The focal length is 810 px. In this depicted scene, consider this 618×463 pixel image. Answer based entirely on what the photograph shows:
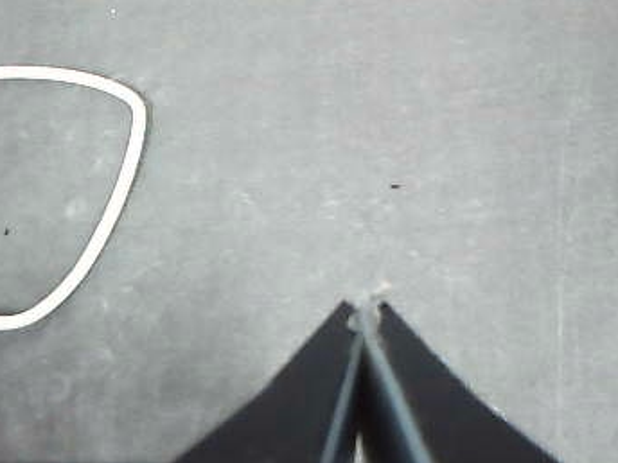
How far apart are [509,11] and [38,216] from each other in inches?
11.87

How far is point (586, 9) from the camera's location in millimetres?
466

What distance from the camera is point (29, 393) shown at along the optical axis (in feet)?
1.45

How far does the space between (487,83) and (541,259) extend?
111 mm

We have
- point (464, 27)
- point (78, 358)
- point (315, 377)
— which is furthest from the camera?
point (464, 27)

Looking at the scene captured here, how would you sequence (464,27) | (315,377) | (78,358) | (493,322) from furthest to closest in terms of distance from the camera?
(464,27)
(78,358)
(493,322)
(315,377)

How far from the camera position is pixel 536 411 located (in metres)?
0.39

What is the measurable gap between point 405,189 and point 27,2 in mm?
286

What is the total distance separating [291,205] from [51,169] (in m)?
0.15

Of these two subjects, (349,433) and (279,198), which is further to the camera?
(279,198)

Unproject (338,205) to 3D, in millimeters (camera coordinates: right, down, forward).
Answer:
(16, -14, 451)

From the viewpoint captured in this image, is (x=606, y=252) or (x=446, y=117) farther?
(x=446, y=117)

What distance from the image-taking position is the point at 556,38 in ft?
1.52

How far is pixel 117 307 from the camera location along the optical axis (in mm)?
452

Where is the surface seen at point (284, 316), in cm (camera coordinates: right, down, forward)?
(-1.2, 4.5, 43.4)

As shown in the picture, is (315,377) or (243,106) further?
(243,106)

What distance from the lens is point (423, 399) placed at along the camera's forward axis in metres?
0.10

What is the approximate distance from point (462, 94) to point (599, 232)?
111mm

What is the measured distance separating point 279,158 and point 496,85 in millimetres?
134

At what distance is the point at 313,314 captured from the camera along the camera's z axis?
1.416ft

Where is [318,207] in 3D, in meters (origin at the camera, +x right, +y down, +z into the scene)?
(0.005, -0.014, 0.452)

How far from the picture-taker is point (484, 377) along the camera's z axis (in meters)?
0.40

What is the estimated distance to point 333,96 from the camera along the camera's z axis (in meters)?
0.48
